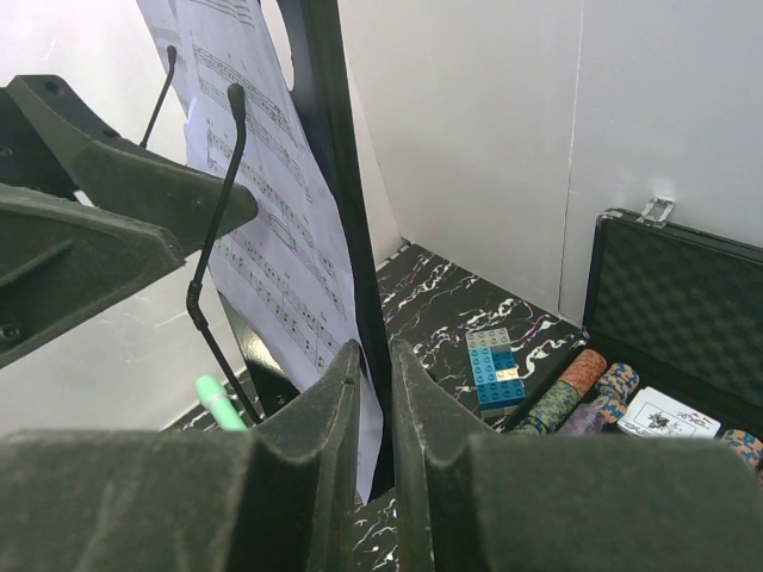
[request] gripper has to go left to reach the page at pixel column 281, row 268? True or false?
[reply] True
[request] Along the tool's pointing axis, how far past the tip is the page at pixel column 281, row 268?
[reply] 4.9 centimetres
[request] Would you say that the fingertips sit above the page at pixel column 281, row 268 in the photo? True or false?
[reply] False
